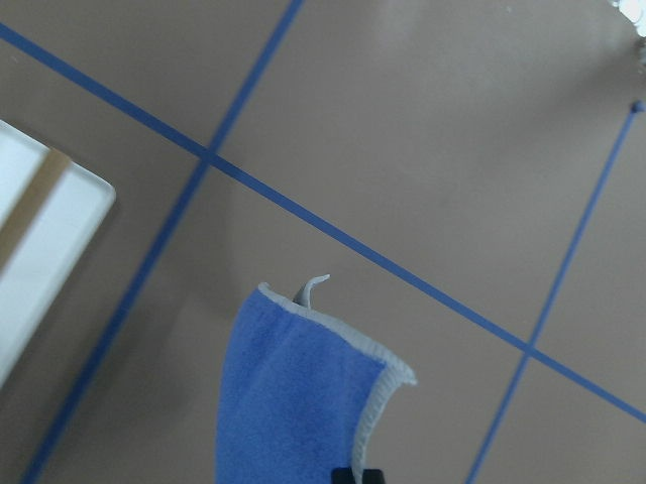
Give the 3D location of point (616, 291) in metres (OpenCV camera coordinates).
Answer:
(0.357, 0.057, 0.571)

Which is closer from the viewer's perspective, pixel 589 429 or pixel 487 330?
pixel 487 330

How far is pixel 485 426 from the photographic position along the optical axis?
0.516 metres

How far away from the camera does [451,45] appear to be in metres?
0.481

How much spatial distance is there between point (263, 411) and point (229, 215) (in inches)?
9.26

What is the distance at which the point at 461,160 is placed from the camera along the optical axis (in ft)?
1.613

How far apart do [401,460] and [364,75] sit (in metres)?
0.389

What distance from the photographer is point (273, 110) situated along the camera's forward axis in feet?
1.396

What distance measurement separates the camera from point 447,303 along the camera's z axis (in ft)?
1.621

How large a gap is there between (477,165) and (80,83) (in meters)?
0.382

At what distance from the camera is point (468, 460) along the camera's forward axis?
51.1 centimetres

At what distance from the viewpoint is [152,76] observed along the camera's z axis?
392mm

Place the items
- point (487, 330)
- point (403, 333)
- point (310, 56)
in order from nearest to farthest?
point (310, 56)
point (403, 333)
point (487, 330)

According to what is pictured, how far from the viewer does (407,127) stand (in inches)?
18.48

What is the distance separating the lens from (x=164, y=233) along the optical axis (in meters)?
0.400

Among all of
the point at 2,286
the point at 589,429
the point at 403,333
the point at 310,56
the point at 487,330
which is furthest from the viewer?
the point at 589,429

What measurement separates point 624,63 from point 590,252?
0.231m

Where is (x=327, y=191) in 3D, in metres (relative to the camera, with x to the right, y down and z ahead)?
(0.004, -0.051, 0.446)

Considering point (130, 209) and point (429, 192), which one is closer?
point (130, 209)

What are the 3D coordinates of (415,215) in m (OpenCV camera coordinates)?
(0.093, -0.030, 0.477)

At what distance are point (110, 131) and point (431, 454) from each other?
0.440 metres

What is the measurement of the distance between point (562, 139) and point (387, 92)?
0.734ft

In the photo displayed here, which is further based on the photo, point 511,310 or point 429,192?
point 511,310
